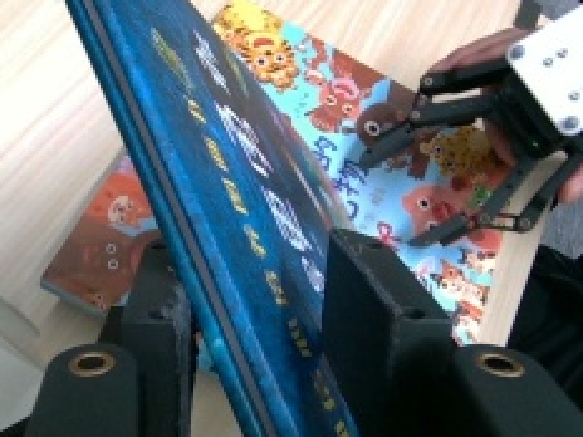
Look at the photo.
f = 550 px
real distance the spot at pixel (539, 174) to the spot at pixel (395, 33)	171 mm
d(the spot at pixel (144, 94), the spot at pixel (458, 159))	372 mm
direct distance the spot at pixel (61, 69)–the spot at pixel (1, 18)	59 mm
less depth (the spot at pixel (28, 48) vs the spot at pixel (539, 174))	the spot at pixel (28, 48)
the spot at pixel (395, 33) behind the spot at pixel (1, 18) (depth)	132 mm
